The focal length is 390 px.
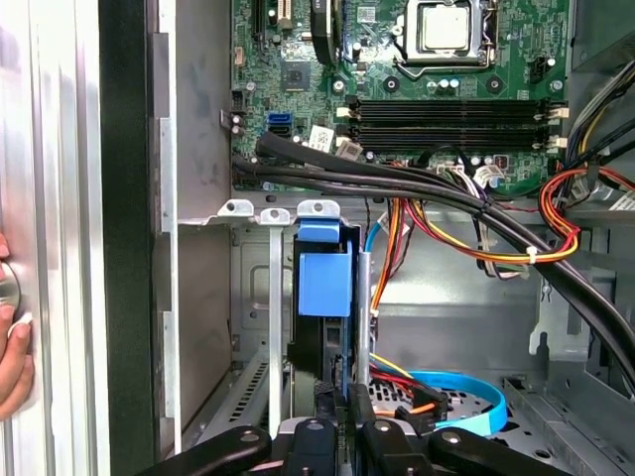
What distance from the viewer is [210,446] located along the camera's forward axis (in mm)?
98

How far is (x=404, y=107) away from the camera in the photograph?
0.286 meters

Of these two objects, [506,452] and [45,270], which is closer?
[506,452]

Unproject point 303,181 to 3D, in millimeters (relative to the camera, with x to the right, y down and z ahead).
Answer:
(-9, -36, 233)

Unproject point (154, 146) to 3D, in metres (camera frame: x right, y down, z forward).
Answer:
(-0.063, -0.037, 0.150)

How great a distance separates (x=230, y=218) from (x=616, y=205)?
0.794ft

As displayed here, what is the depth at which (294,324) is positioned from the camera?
168 mm

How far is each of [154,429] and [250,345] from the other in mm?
170

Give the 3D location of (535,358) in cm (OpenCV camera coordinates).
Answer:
(17.5, 9.3, 31.3)

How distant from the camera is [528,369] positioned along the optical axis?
314 millimetres

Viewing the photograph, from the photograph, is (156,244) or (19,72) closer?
(156,244)

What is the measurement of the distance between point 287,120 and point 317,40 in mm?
68

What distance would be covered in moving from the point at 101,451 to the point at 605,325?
397 mm

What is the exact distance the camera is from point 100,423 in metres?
0.347

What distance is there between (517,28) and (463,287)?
196 millimetres

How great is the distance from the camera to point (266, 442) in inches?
3.95

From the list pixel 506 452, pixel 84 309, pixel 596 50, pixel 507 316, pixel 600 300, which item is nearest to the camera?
pixel 506 452

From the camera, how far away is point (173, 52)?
151 mm

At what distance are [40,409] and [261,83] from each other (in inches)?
13.53

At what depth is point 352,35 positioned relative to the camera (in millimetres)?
290

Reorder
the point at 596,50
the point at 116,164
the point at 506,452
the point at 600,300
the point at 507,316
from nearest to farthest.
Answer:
the point at 506,452 < the point at 116,164 < the point at 600,300 < the point at 596,50 < the point at 507,316

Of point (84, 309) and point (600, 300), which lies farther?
point (84, 309)

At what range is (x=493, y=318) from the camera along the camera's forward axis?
0.314 meters
